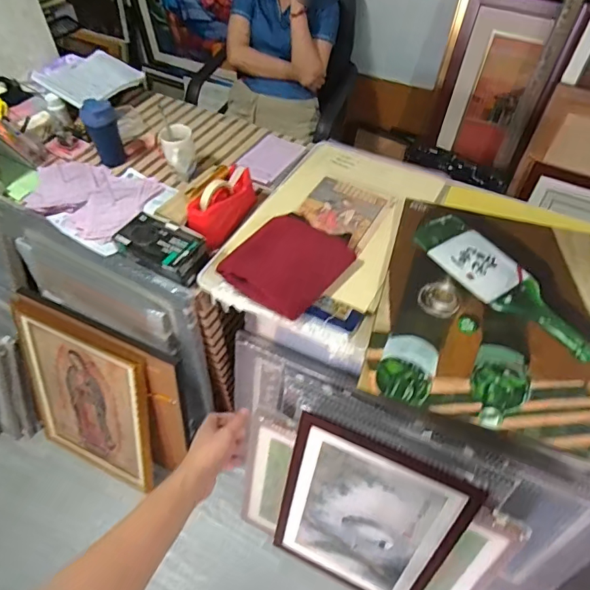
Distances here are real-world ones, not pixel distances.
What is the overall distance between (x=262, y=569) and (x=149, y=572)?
3.159ft

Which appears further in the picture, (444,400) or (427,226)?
(427,226)

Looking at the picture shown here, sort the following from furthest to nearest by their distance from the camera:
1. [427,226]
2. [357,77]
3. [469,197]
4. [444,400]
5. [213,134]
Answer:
[357,77] > [213,134] > [469,197] > [427,226] > [444,400]

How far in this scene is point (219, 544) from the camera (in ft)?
4.221

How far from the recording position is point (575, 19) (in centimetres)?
131.2

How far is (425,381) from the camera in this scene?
0.763 metres

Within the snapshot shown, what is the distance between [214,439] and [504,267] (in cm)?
67.6

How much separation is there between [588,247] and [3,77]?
5.450ft

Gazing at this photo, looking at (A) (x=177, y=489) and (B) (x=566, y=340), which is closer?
(A) (x=177, y=489)

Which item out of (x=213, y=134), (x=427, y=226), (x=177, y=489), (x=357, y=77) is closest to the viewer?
(x=177, y=489)

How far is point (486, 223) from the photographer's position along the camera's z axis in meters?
0.991

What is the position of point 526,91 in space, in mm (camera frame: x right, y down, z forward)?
(766, -674, 1484)

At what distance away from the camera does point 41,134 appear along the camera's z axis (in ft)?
4.183

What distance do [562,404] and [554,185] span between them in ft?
3.488

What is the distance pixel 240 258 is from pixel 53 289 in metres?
0.692

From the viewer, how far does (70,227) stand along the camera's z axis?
1063 millimetres

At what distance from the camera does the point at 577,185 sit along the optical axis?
1.506m

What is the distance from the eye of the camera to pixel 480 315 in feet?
2.778

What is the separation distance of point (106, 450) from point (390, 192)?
1.109m

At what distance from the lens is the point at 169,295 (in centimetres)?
96.3

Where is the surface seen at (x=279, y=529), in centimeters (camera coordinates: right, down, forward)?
(-4.2, 64.5, 123.5)

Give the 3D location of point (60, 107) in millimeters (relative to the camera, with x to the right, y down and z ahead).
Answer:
(-687, -549, 1315)
